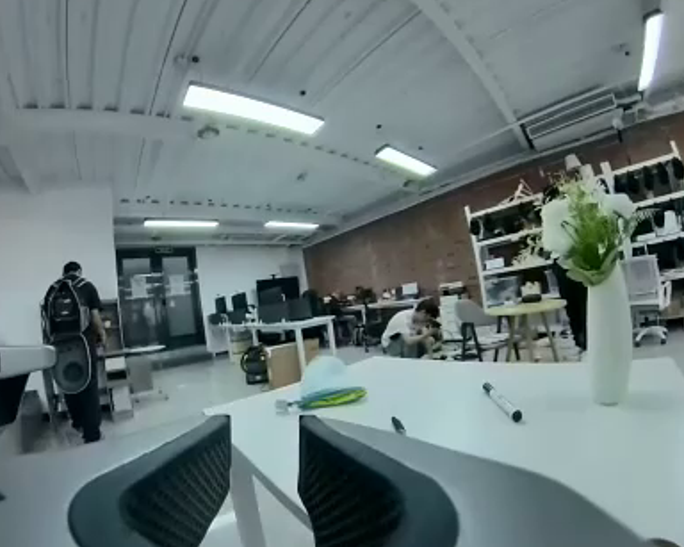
Input: The point at (321,398) from the marker pen at (503,403), distance in centimeters?
Output: 33
Input: Work out how much farther the point at (321,398) lies from the camera than the marker pen at (503,403) does. (in centimeters)
Output: 12
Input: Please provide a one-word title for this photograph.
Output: Workspace
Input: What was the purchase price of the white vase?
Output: The photo cannot show that.
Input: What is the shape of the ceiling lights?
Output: The ceiling lights are long and rectangular.
